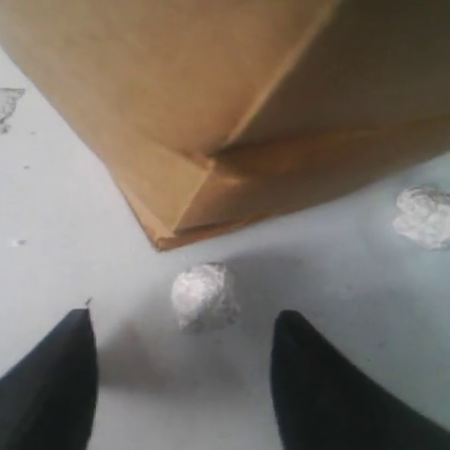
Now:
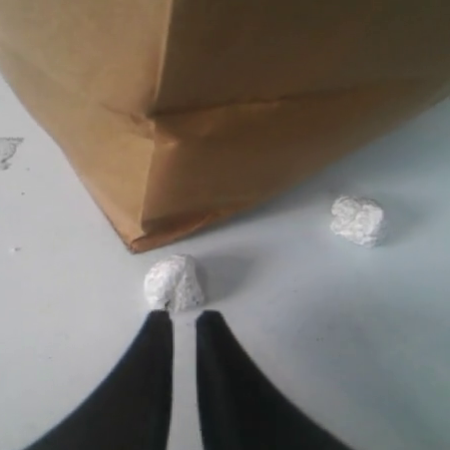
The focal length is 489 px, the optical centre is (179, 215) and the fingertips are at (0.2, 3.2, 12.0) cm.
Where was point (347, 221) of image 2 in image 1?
[417, 221]
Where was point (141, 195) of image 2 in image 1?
[180, 211]
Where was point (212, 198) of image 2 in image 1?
[266, 209]
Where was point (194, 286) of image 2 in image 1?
[231, 307]
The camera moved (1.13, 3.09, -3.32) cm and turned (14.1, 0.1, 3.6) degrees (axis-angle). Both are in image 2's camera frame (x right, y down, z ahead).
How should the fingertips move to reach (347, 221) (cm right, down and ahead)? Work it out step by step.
Match in image 1: (417, 221)
Lens distortion: small
Without the rotation = (417, 221) rotated by (-14.1, -0.1, -3.6) degrees = (427, 328)
Parallax in y = 328 - 221 = 107 px
Pixels from centre = 328 - 215 = 113 px
Depth = (focal length · move down - pixels from centre · move ahead) / parallax = (489 · 3.09 - 113 · (-3.32)) / 107 = (1511.01 - (-375.16)) / 107 = 1886.17 / 107 = 17.6 cm
Right of the camera = (x - centre x) · depth / focal length = (347 - 179) · 17.6 / 489 = 6.0 cm
Down from the camera = (y - centre y) · depth / focal length = (221 - 215) · 17.6 / 489 = 0.2 cm
Offset = (right, down, depth) - fingertips = (6.0, 0.2, 17.6) - (0.2, 3.2, 12.0) = (5.8, -3.0, 5.6) cm
Between the fingers? no
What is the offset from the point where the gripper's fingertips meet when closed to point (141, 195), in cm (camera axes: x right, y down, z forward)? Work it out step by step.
Match in image 1: (180, 211)
Lens distortion: small
Without the rotation = (180, 211) rotated by (-14.1, -0.1, -3.6) degrees = (183, 333)
Parallax in y = 333 - 195 = 138 px
Pixels from centre = 333 - 215 = 118 px
Depth = (focal length · move down - pixels from centre · move ahead) / parallax = (489 · 3.09 - 118 · (-3.32)) / 138 = (1511.01 - (-391.76)) / 138 = 1902.77 / 138 = 13.8 cm
Right of the camera = (x - centre x) · depth / focal length = (141 - 179) · 13.8 / 489 = -1.1 cm
Down from the camera = (y - centre y) · depth / focal length = (195 - 215) · 13.8 / 489 = -0.6 cm
Offset = (right, down, depth) - fingertips = (-1.1, -0.6, 13.8) - (0.2, 3.2, 12.0) = (-1.3, -3.8, 1.8) cm
Between the fingers? no
